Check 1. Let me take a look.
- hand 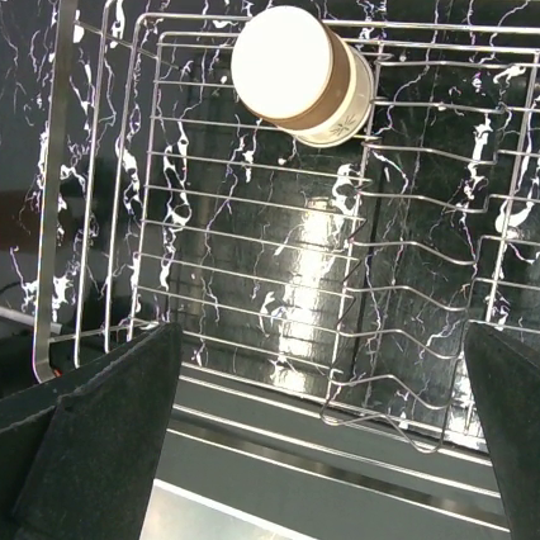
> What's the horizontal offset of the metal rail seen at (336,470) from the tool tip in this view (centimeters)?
Right 0.9 centimeters
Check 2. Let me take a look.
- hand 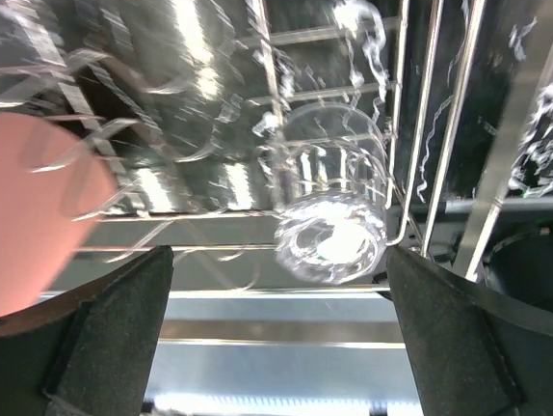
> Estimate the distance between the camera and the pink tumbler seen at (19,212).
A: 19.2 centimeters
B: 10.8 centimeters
A
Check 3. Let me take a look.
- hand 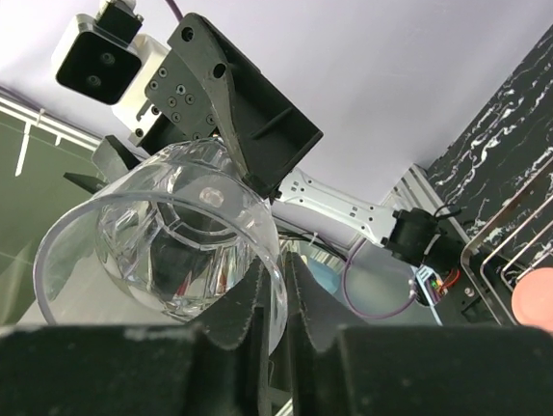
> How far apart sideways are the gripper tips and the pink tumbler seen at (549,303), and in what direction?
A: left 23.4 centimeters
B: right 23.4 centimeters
B
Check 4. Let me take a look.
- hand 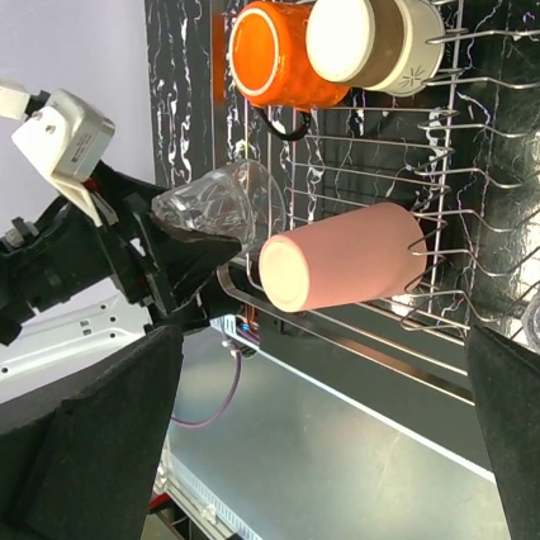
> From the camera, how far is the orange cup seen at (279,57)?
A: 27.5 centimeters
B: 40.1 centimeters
B
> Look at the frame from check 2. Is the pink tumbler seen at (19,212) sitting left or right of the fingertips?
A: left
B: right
A
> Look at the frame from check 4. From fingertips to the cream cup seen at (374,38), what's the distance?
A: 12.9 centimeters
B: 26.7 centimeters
B
